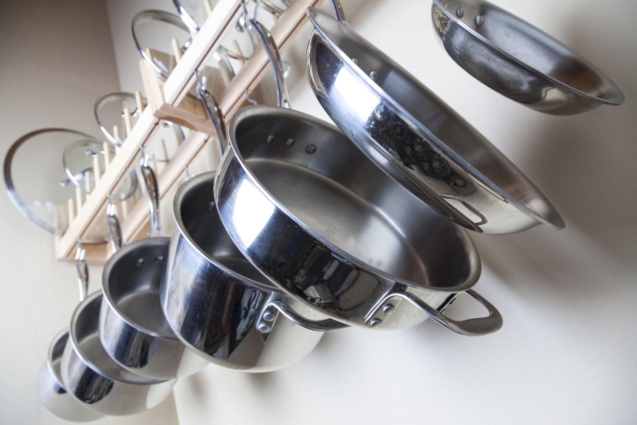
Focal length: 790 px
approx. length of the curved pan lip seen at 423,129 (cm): 27.4
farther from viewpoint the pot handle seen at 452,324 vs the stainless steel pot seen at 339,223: stainless steel pot
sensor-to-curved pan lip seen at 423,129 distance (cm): 64.7
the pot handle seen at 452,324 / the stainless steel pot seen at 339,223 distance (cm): 25.4
